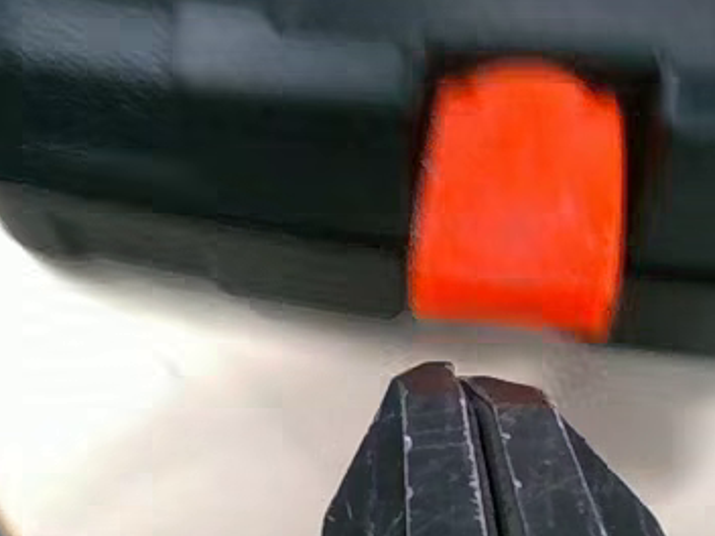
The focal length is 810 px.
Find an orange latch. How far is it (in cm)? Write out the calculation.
Pixel: (518, 193)
Endpoints: (507, 326), (542, 62)
Apparent span = √((542 - 507)² + (326 - 62)²) = 266 px
Real span ≈ 3.7 cm
Distance from the camera = focal length × real span / apparent span = 810 × 3.7 / 266 = 11.3 cm
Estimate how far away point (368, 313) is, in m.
0.167
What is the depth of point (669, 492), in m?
0.140
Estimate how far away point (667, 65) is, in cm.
11.0
